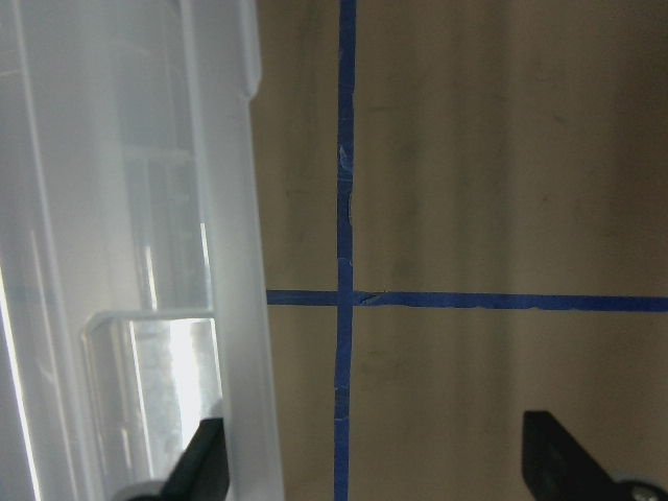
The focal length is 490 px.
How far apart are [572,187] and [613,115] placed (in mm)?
48

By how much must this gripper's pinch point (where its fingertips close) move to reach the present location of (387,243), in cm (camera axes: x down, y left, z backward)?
(-6.2, -2.1, -15.1)

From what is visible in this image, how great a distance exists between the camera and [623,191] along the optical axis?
0.30 metres

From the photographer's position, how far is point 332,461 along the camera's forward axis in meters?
0.34

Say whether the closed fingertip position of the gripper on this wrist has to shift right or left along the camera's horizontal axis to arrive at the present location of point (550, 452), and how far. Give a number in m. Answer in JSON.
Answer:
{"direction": "right", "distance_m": 0.044}

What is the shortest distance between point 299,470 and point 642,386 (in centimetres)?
23.8

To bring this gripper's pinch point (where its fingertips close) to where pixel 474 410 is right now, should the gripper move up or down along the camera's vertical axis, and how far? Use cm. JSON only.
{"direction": "down", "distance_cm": 5.0}

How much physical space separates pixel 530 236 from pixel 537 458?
0.20 m

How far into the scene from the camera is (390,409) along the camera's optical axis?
329mm

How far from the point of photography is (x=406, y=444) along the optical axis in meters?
0.33

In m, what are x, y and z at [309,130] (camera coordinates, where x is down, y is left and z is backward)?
(-0.074, 0.017, -0.301)

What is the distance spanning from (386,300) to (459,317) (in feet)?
0.16

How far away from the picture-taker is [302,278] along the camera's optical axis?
31.7 cm

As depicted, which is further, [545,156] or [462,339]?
[462,339]

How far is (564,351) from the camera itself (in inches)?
12.54

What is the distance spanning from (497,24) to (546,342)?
20.2 centimetres

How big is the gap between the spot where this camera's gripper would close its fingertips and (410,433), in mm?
189

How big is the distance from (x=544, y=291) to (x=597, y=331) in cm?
4.5

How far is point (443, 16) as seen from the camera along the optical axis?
0.947ft

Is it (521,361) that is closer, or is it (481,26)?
(481,26)

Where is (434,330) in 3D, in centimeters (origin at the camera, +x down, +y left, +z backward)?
(5.2, -6.5, -31.9)

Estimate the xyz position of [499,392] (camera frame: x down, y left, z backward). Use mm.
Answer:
(95, -109, -325)

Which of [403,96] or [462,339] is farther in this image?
[462,339]

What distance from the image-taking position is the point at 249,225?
137 millimetres

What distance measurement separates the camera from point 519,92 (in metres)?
0.29
